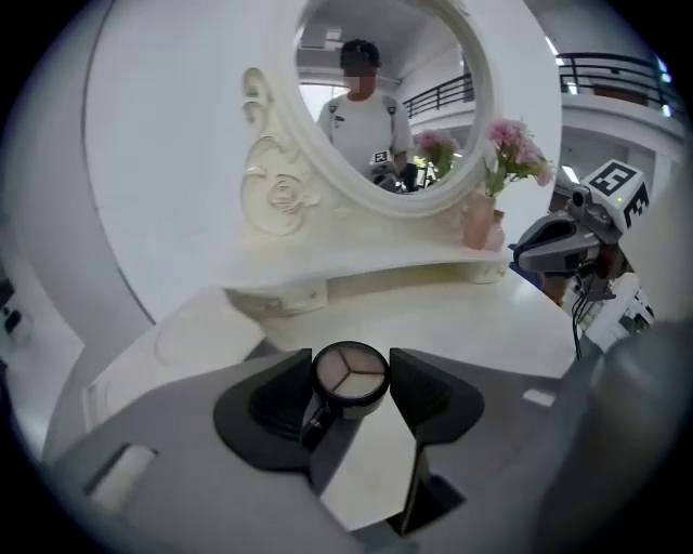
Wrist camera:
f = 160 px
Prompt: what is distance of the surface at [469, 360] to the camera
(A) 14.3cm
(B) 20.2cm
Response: B

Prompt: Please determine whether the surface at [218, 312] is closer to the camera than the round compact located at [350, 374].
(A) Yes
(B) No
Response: B

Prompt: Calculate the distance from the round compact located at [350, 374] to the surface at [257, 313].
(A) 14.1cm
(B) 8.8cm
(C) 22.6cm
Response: C

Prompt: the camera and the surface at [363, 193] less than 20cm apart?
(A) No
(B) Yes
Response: A

